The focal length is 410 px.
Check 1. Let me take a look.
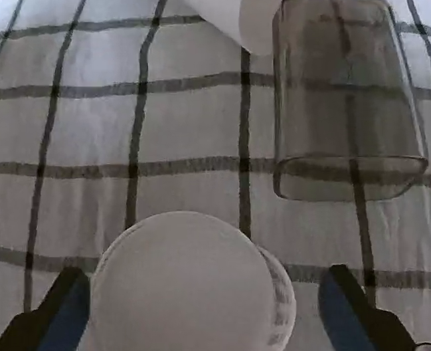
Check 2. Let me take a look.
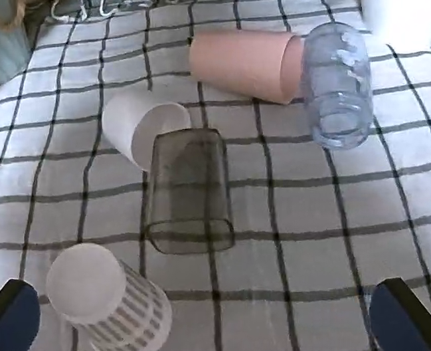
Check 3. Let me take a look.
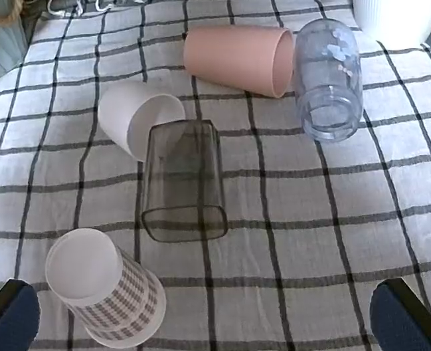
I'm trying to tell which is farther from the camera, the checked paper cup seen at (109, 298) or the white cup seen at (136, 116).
The farther one is the white cup.
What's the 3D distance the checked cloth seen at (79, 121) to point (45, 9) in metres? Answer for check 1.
Just about 0.114 m.
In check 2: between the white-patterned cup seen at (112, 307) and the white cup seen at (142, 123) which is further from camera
That's the white cup.
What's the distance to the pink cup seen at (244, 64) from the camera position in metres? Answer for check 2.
I'd say 0.387 m.
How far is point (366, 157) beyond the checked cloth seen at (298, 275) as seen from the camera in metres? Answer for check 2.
My estimate is 0.055 m.
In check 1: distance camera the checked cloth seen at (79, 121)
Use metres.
The depth is 0.236 m.
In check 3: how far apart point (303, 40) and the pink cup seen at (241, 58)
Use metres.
My estimate is 0.068 m.
